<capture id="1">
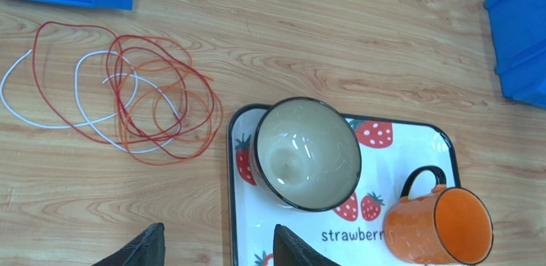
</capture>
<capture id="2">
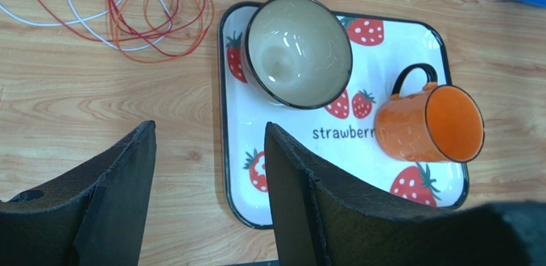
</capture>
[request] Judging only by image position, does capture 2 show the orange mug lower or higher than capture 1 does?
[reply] higher
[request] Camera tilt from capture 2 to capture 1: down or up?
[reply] up
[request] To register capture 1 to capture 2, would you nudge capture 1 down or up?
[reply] up
